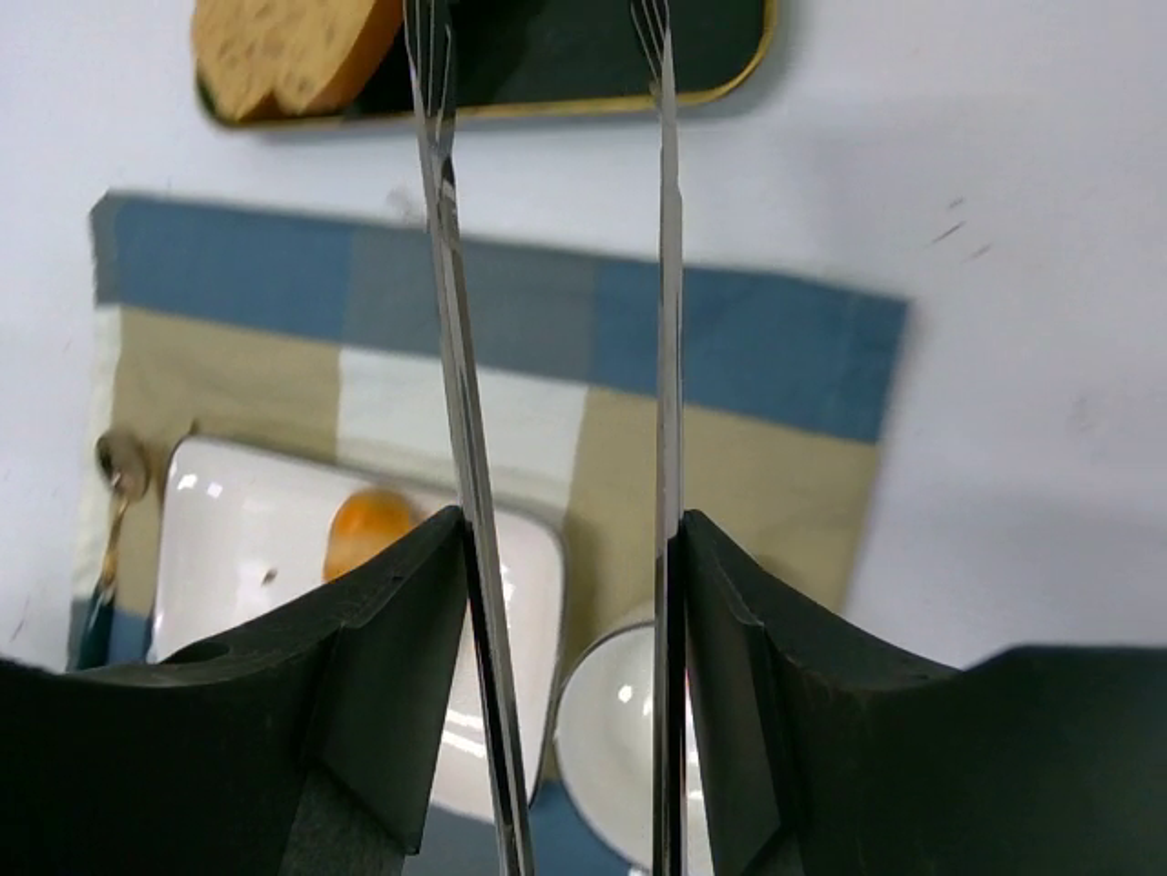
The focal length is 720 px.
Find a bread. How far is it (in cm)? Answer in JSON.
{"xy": [374, 519], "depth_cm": 34.1}
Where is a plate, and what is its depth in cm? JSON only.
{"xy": [248, 511], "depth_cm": 41.1}
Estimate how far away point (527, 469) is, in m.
0.352
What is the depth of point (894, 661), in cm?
7.3
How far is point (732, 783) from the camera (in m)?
0.088
